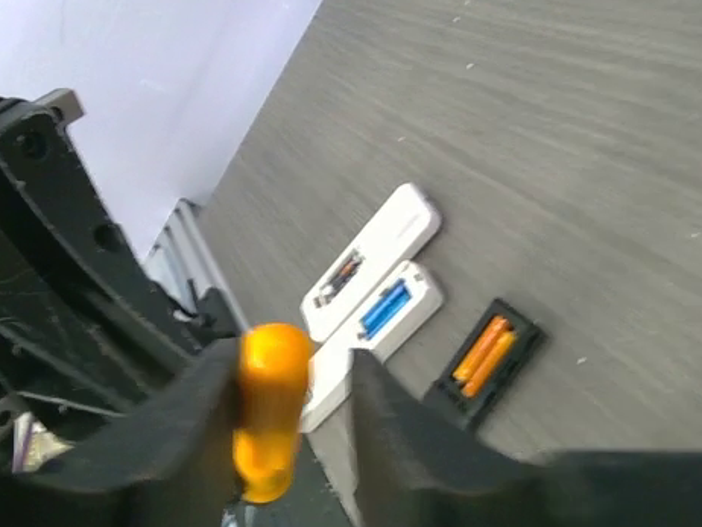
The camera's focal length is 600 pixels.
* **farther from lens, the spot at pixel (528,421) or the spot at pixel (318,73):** the spot at pixel (318,73)
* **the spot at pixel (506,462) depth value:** 8 centimeters
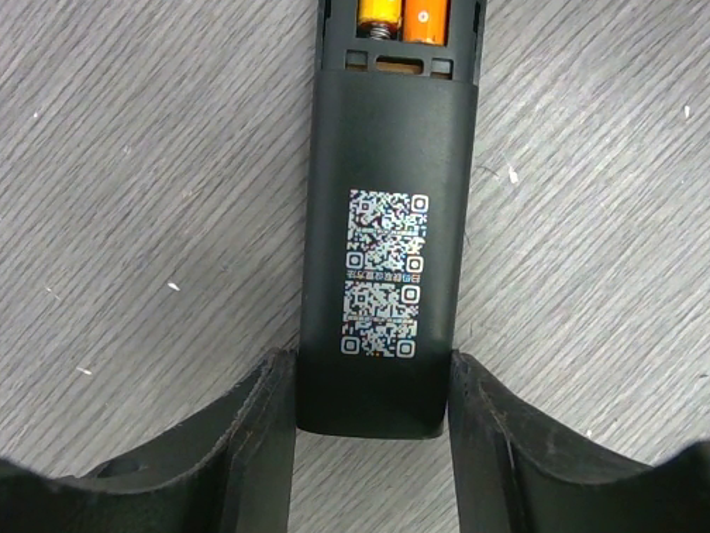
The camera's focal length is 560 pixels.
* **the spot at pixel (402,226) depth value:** 13 centimeters
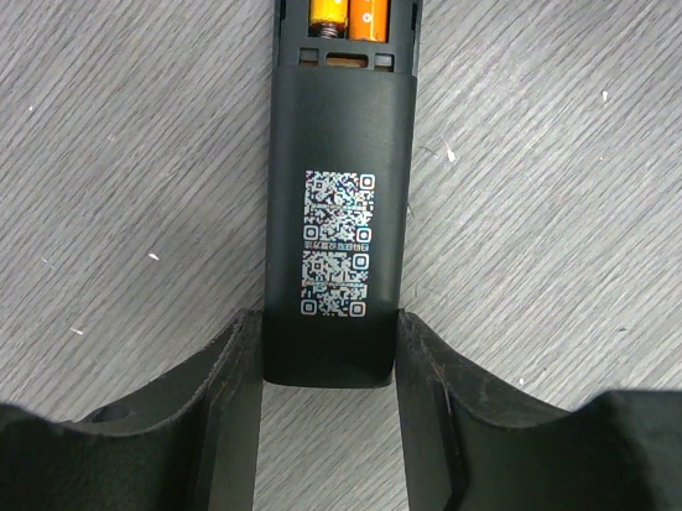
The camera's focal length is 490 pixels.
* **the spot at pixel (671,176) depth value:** 15 centimeters
